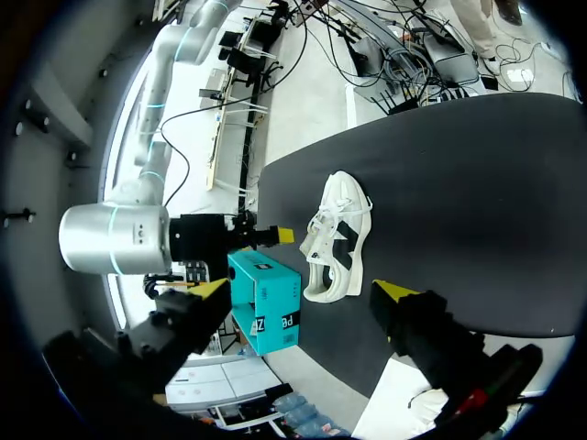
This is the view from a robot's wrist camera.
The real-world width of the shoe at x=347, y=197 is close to 12 centimetres.
